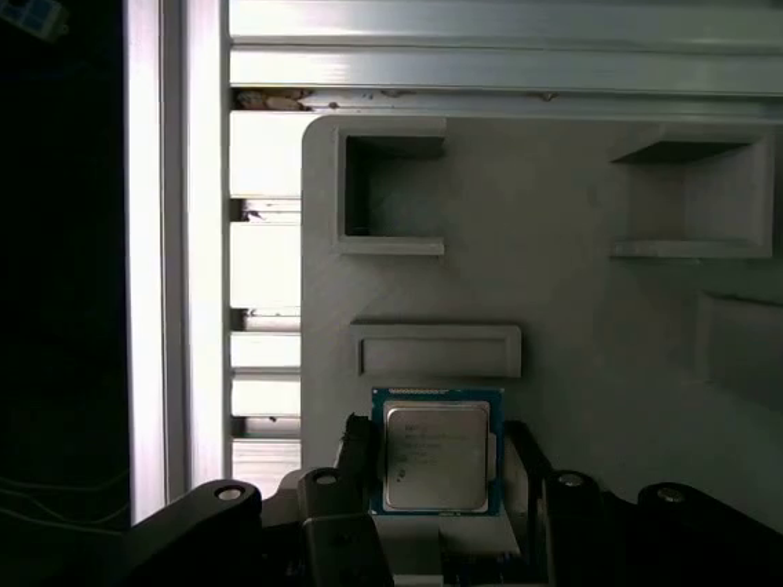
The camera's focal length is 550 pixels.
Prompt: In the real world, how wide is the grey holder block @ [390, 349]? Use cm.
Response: 1.7cm

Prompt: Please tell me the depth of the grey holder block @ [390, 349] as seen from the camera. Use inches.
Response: 7.2in

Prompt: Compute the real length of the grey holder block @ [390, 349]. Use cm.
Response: 5.5cm

